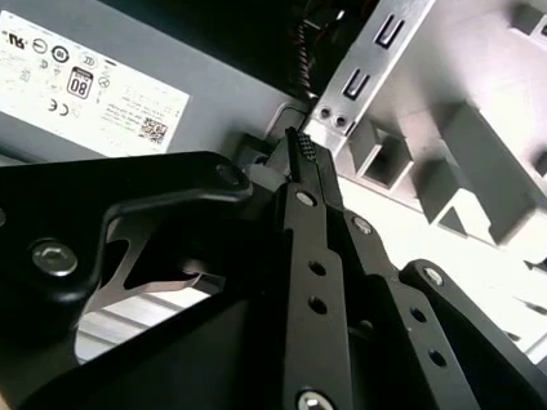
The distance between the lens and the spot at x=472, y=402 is 8 centimetres.
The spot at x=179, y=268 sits 11 centimetres from the camera.
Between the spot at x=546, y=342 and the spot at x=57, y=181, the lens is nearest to the spot at x=57, y=181.
